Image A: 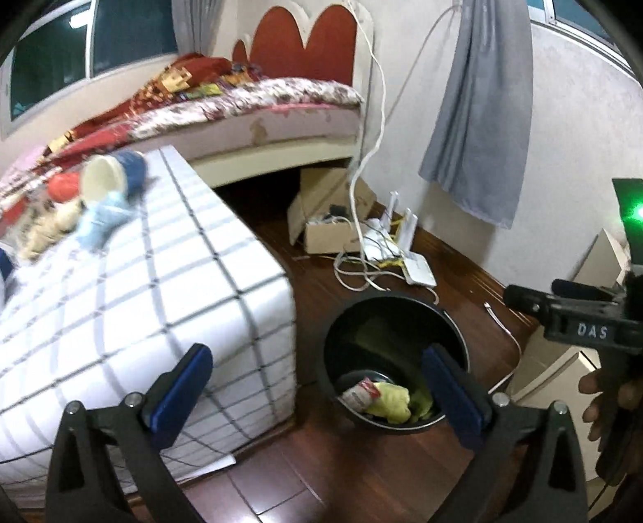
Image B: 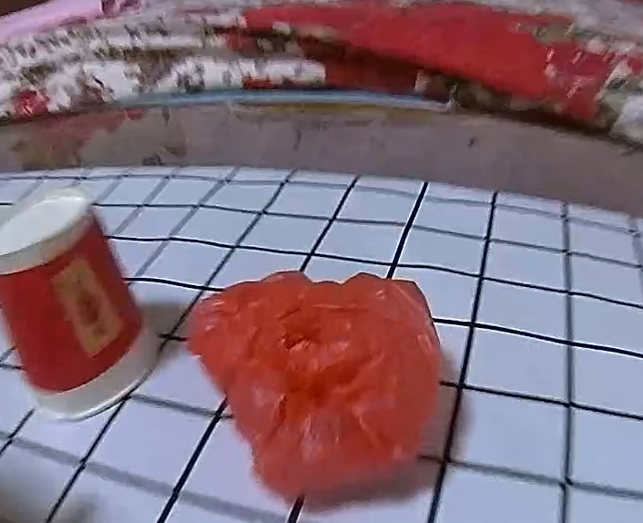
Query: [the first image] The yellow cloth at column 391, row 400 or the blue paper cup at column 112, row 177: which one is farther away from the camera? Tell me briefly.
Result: The yellow cloth.
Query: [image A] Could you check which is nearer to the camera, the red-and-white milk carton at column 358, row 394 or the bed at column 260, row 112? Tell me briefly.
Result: That's the red-and-white milk carton.
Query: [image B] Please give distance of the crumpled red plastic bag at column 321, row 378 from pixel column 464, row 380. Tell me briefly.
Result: Around 3.0 inches.
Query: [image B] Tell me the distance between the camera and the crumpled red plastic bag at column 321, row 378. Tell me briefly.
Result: Depth: 6.7 inches.
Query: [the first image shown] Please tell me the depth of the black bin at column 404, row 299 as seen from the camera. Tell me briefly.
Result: 16.4 inches from the camera.
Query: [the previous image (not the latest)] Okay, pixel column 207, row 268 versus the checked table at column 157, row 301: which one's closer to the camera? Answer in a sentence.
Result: The checked table at column 157, row 301 is closer to the camera.
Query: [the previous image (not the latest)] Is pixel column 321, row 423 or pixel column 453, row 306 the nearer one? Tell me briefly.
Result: That's pixel column 321, row 423.
